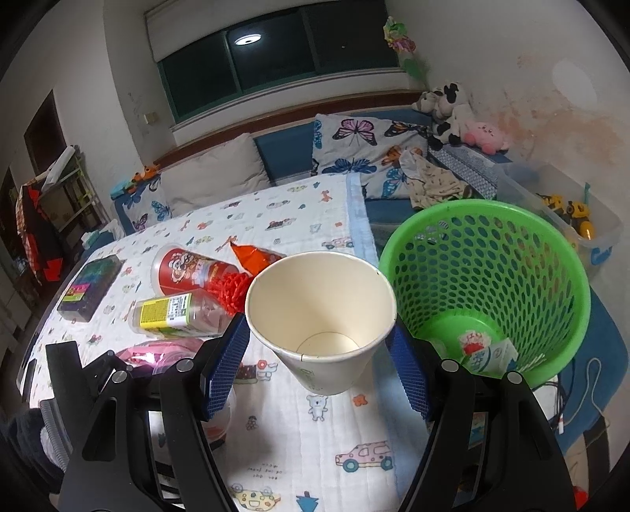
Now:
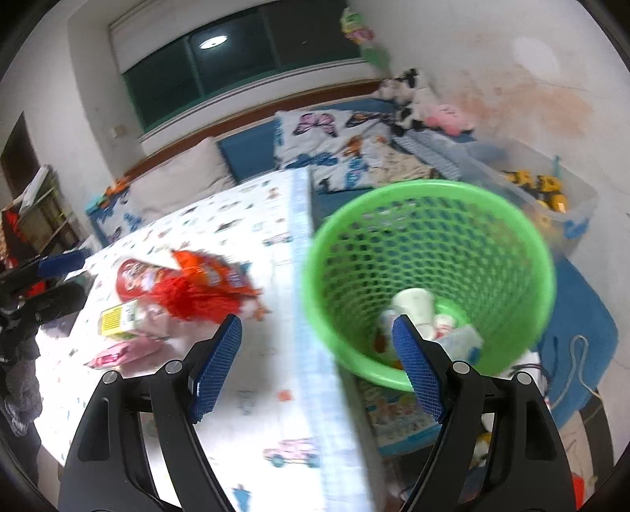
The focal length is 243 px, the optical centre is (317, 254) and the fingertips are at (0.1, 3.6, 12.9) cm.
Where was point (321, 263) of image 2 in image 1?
[392, 270]
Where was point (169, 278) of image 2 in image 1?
[228, 273]
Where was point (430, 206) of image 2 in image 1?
[483, 225]
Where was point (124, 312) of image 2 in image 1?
[171, 305]
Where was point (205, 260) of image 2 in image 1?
[271, 258]
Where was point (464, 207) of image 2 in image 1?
[514, 229]
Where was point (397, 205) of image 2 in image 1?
[456, 221]
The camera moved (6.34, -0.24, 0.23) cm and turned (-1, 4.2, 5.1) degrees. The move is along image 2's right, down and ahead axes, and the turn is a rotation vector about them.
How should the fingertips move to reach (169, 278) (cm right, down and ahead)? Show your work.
Match in image 1: (228, 273)
Lens distortion: too large to triangulate
Depth by eye ≈ 26.2 cm
Right of the camera ≈ -18.5 cm
Down from the camera ≈ 3.0 cm
From the fingertips = (right, down, depth) - fingertips = (-18.5, 3.0, 26.2) - (0.1, 3.6, 12.9) = (-18.6, -0.6, 13.3) cm
Between the fingers? no
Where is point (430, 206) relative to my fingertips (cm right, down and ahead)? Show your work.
Match in image 1: (483, 225)
Lens distortion: too large to triangulate
Depth by eye ≈ 31.5 cm
Right of the camera ≈ 16.1 cm
Down from the camera ≈ -6.8 cm
From the fingertips = (right, down, depth) - fingertips = (16.1, -6.8, 31.5) - (0.1, 3.6, 12.9) = (16.0, -10.4, 18.6) cm
Between the fingers? no
